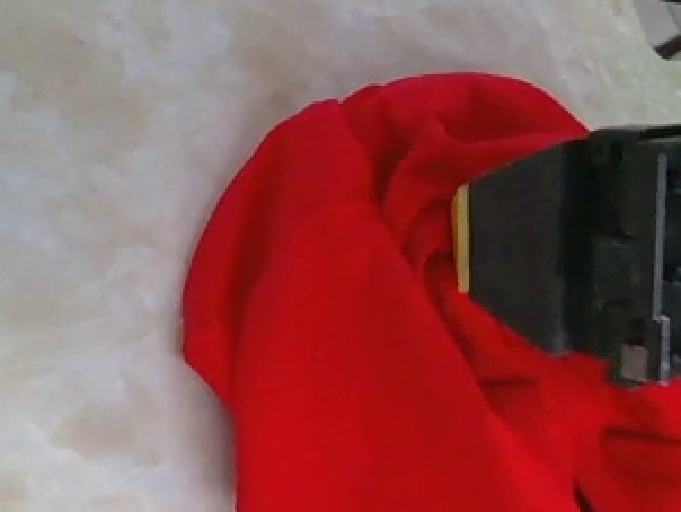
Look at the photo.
Please give distance of point 386,197 from point 314,402. In mm, please. Digits only.
Answer: 74
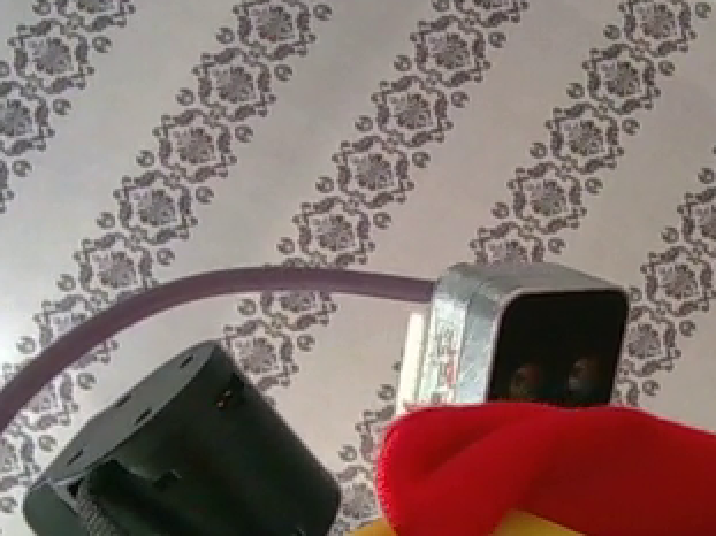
Please give distance of point 509,249 from point 88,463. In mm, please. Digits only.
Answer: 551
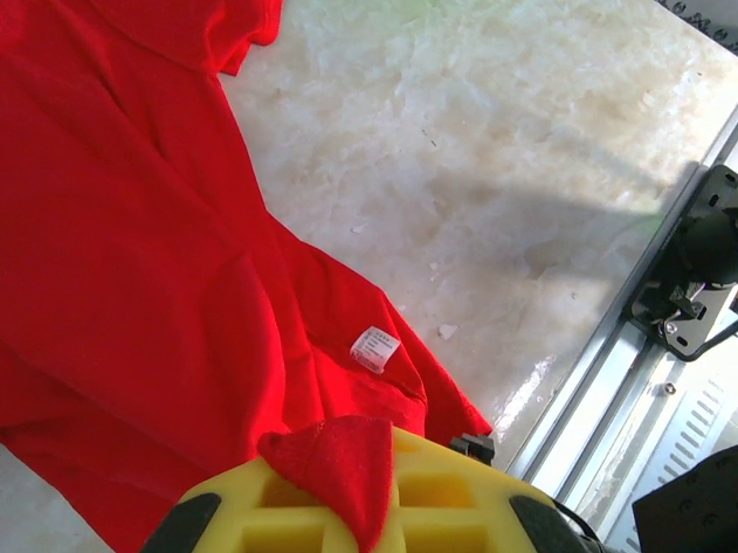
Please give distance of point 240,468 from point 657,211. In mm, please. Digits only.
Answer: 487
